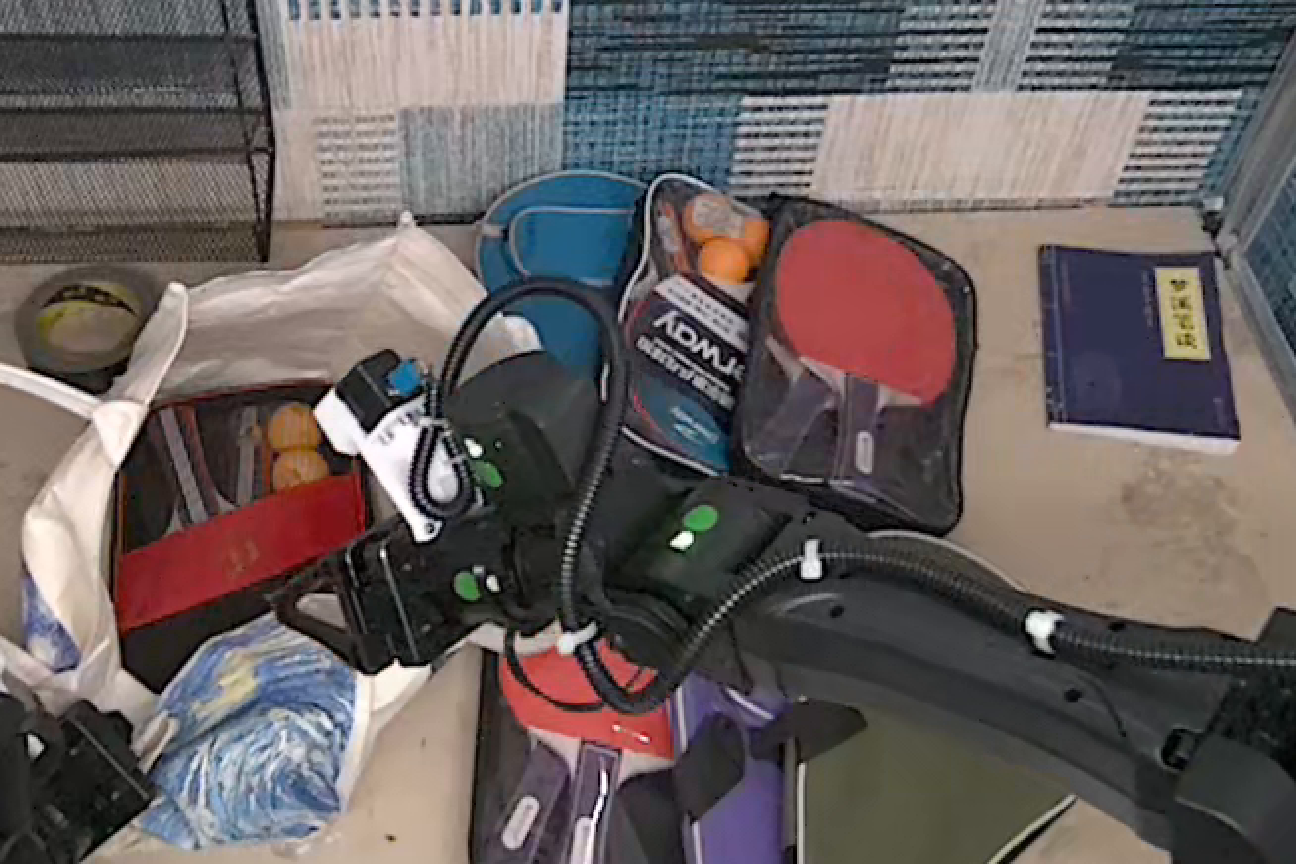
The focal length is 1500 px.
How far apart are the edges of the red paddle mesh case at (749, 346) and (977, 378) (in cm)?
17.4
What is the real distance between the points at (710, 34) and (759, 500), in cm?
59.1
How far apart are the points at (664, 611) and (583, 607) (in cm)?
3.8
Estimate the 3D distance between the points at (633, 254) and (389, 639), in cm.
48.0
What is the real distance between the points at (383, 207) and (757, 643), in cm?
72.8
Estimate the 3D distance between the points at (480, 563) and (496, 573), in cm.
1.0
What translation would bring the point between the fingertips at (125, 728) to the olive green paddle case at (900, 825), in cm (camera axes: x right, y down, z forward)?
45.2, 4.4, -4.8
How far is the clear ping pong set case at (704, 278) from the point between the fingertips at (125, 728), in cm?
52.6
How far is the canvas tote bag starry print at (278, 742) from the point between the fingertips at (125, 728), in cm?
11.6
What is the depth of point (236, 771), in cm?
84.5
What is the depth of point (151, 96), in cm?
116.9
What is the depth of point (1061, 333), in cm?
114.7
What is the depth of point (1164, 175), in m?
1.240
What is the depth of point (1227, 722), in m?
0.498
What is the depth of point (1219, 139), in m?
1.216
